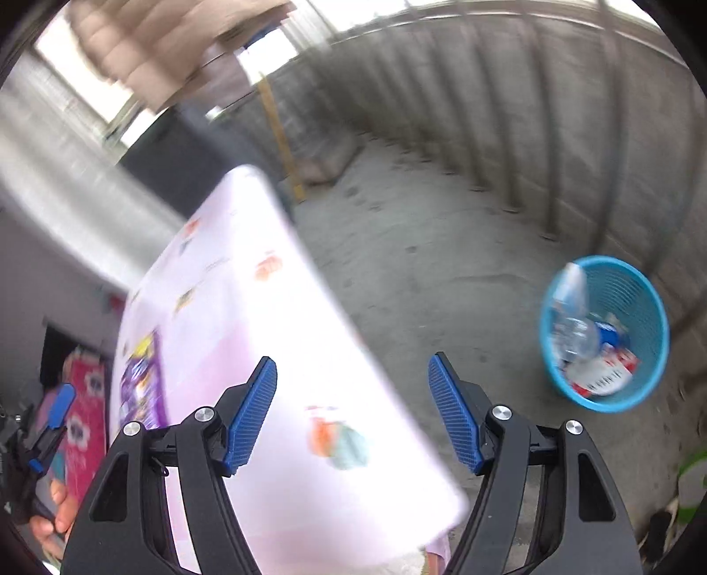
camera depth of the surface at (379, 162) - 115 cm.
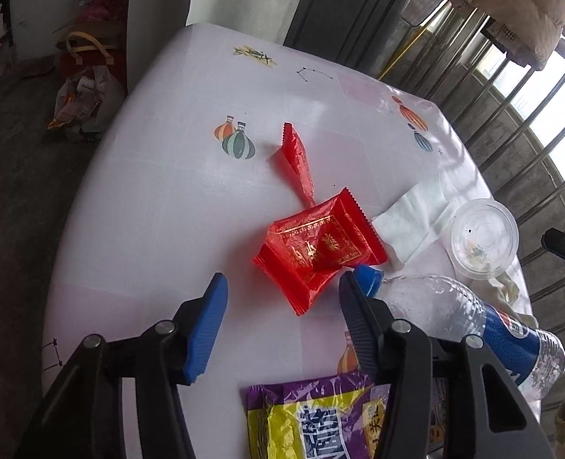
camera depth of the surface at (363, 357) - 8 cm.
